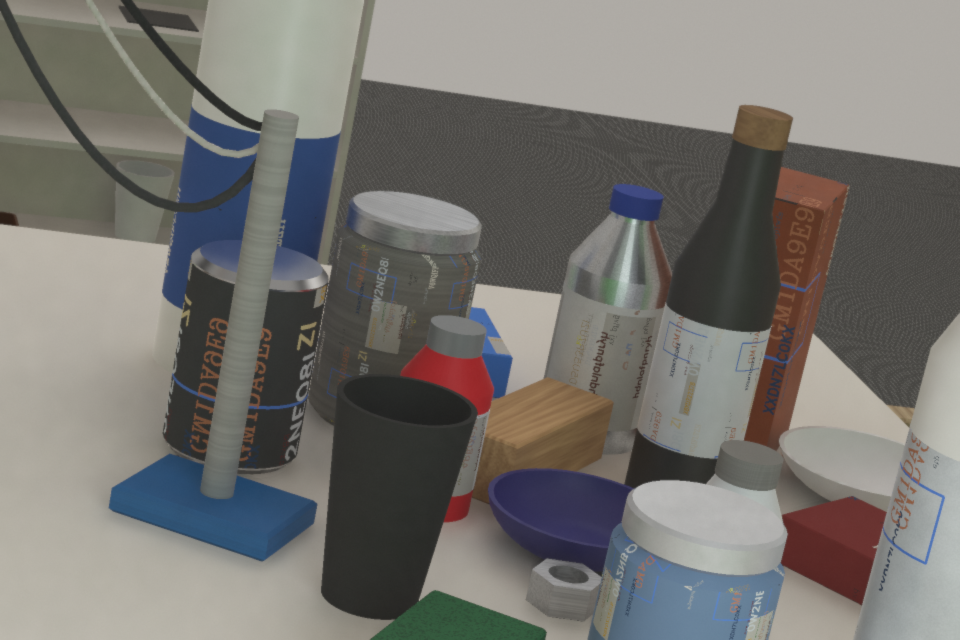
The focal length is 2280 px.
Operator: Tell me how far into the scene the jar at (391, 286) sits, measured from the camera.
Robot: approx. 4.2 feet
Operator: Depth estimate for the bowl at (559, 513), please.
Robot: approx. 4.0 feet
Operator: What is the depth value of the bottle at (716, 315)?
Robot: approx. 4.1 feet
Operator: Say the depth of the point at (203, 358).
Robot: approx. 3.9 feet
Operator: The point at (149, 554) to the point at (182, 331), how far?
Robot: approx. 0.5 feet
